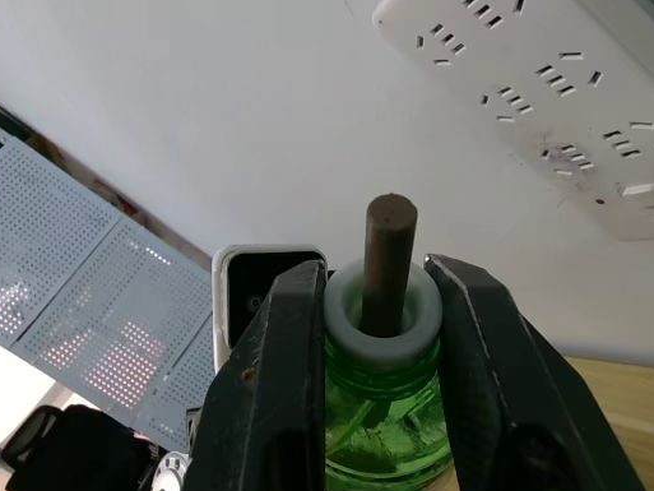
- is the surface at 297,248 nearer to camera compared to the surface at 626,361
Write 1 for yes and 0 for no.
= 1
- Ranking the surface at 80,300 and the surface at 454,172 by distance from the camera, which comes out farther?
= surface at 80,300
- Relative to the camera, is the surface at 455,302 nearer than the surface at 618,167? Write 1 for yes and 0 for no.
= 1
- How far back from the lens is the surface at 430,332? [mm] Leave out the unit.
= 81
